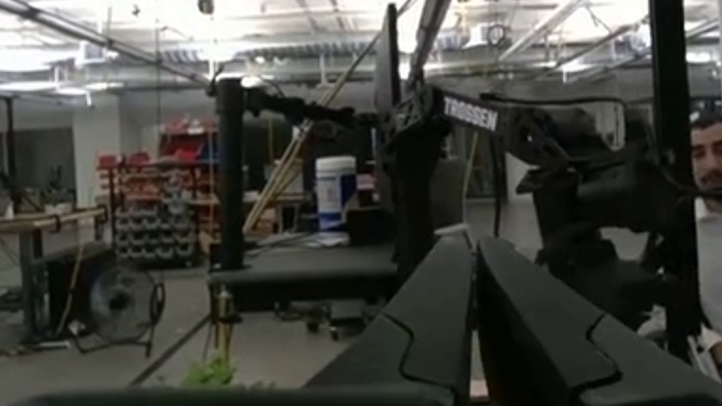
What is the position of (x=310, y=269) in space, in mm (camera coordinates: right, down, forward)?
(-95, 128, 1229)

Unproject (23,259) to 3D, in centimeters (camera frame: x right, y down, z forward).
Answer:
(-191.7, 31.6, 370.1)

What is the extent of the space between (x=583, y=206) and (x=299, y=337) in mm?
3103

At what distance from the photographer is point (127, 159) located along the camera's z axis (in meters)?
4.862

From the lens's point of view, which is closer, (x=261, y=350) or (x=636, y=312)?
(x=636, y=312)

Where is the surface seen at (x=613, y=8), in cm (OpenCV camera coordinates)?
(186.3, -143.4, 426.8)

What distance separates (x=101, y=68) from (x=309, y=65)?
1.586m

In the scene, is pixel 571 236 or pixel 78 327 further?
pixel 78 327

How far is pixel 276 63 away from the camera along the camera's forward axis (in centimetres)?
475.3

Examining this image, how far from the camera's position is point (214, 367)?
27.38 inches

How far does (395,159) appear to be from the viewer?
0.760 meters

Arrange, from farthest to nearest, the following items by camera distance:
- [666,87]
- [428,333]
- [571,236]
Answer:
[666,87] > [571,236] > [428,333]

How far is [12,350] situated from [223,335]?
2960 millimetres

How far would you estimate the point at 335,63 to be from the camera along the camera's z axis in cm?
472.4

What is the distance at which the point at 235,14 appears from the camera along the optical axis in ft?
15.320

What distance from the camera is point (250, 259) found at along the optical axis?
4.388ft

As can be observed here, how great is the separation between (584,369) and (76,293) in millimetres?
3945

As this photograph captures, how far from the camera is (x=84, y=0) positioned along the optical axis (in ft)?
15.037

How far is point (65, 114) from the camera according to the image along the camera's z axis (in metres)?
4.839

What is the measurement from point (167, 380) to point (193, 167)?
2.038m

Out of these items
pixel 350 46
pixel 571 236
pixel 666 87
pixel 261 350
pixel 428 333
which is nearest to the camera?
pixel 428 333

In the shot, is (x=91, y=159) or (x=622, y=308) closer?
(x=622, y=308)

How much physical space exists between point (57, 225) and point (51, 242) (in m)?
0.185
